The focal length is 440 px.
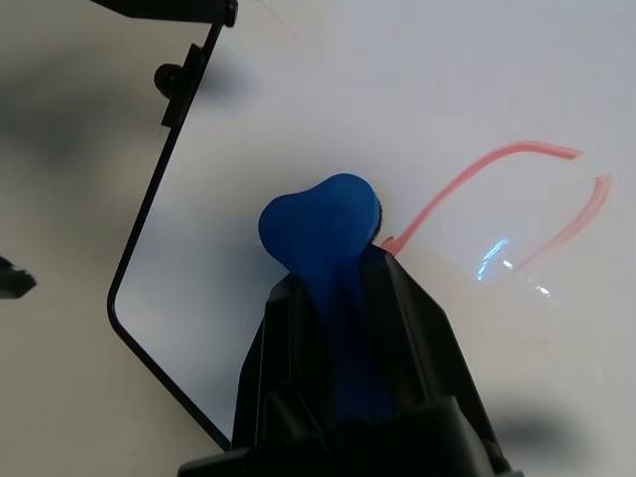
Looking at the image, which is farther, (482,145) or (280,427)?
(482,145)

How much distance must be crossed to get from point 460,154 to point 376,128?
2.8 cm

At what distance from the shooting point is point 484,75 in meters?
0.13

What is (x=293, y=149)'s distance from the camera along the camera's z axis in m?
0.15

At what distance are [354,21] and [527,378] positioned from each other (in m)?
0.12

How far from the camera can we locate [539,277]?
0.13 meters

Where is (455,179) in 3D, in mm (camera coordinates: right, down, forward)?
(43, -18, 133)

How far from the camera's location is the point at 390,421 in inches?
2.51

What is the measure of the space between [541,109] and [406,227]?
0.05m

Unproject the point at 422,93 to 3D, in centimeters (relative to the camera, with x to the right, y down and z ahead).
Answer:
(3.3, -4.6, 13.7)

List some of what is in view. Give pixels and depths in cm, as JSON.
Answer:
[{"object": "red scribble", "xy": [497, 156], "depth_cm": 13.0}, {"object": "eraser", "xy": [319, 221], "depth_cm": 12.5}]

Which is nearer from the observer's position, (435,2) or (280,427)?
(280,427)

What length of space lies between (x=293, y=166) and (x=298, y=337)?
0.07 metres

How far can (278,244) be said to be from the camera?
0.404ft

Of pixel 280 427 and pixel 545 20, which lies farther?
pixel 545 20

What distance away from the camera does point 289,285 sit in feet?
0.38

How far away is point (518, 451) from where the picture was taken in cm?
12.6

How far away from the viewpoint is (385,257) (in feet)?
0.37
